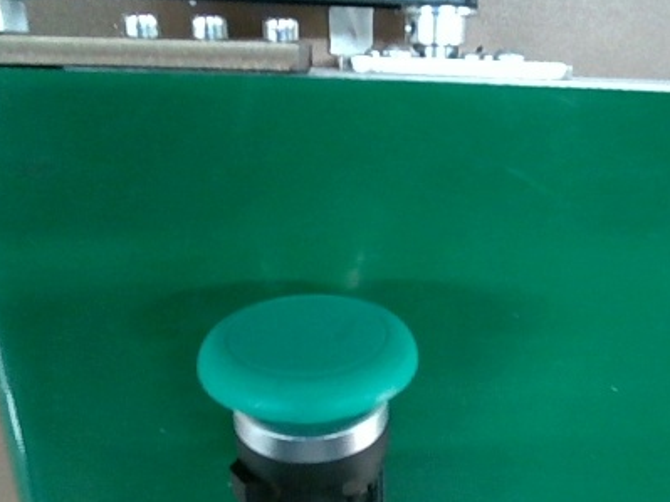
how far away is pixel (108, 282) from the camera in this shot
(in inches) Pixel (108, 282) sits about 5.9 in away.
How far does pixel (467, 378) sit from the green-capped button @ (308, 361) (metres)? About 0.050 m, straight-line.
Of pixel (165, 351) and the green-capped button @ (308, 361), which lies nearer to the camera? The green-capped button @ (308, 361) sits closer.
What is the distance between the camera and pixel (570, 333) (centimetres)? The camera is 15.4 cm from pixel (570, 333).
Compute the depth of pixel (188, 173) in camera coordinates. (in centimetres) 14.2 cm from the camera.
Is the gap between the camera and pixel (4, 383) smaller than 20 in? Yes.
